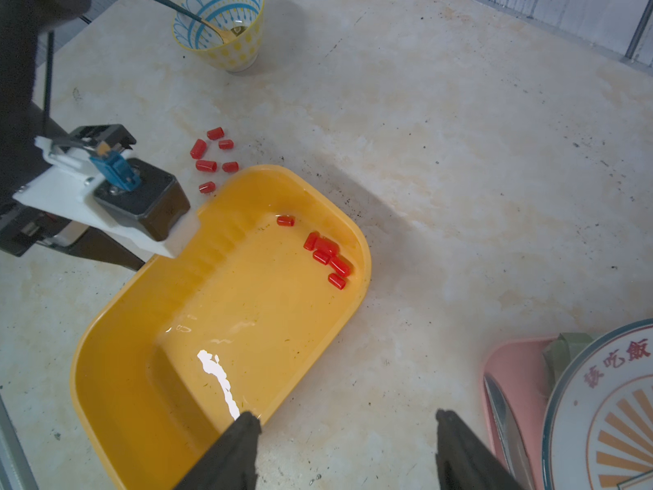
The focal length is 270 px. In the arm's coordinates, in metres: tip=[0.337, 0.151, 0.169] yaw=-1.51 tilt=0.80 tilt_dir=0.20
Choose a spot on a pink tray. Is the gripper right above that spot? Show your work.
Pink tray: at (521, 369)
Where the gripper would land: (375, 382)
Error right in the picture ≈ 0.121 m
Error up in the picture ≈ 0.012 m
Picture right, in the arm's axes = (cos(yaw), sin(yaw)) = (cos(-1.51), sin(-1.51)) = (0.061, -0.998)
Picture up, in the arm's axes = (-sin(yaw), cos(yaw)) = (0.998, 0.061)
Move = error right × picture right + error up × picture up = 0.121 × (0.061, -0.998) + 0.012 × (0.998, 0.061) = (0.019, -0.120) m
Goal = tip + move = (0.337, 0.151) + (0.019, -0.120) = (0.356, 0.031) m
Length of the move = √(0.019² + (-0.120)²) = 0.121 m
Lined up (within 0.02 m)? 0.121 ≥ 0.02, so no
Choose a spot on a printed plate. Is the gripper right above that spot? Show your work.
Printed plate: at (640, 404)
Where the gripper would land: (375, 382)
Error right in the picture ≈ 0.192 m
Error up in the picture ≈ -0.009 m
Picture right, in the arm's axes = (cos(yaw), sin(yaw)) = (cos(-1.51), sin(-1.51)) = (0.061, -0.998)
Picture up, in the arm's axes = (-sin(yaw), cos(yaw)) = (0.998, 0.061)
Move = error right × picture right + error up × picture up = 0.192 × (0.061, -0.998) + (-0.009) × (0.998, 0.061) = (0.003, -0.192) m
Goal = tip + move = (0.337, 0.151) + (0.003, -0.192) = (0.340, -0.041) m
Length of the move = √(0.003² + (-0.192)²) = 0.192 m
Lined up (within 0.02 m)? 0.192 ≥ 0.02, so no
